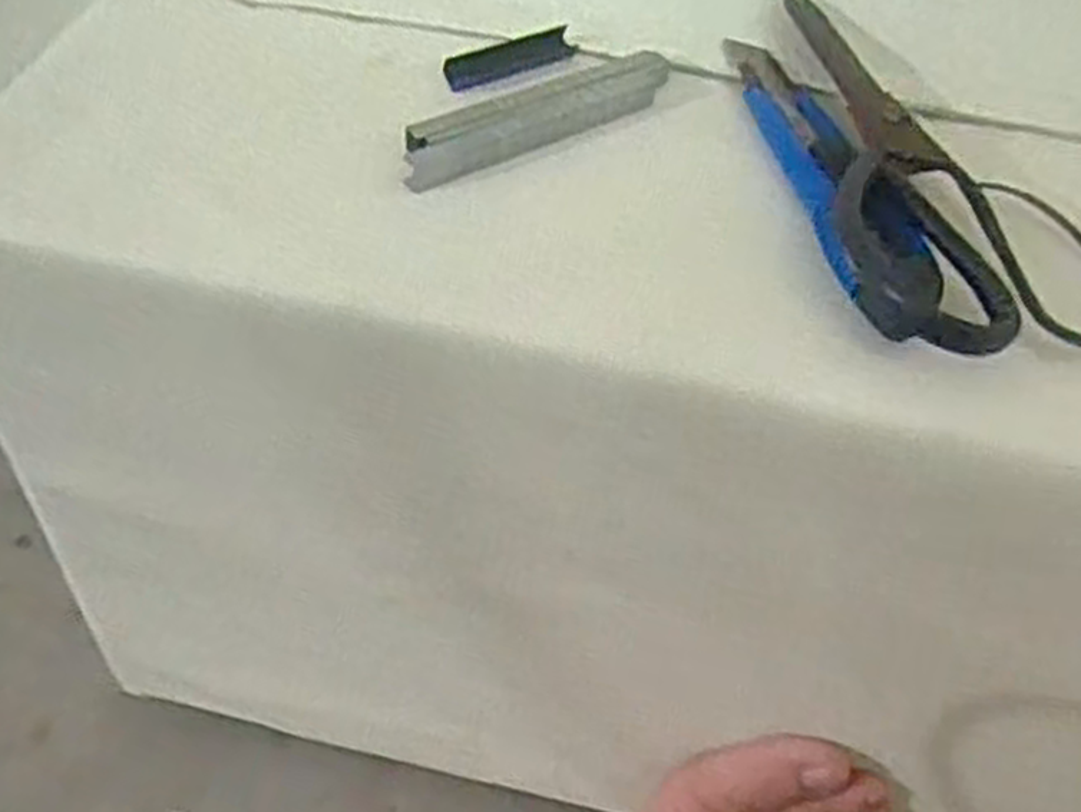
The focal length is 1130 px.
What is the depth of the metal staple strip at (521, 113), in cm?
43.5
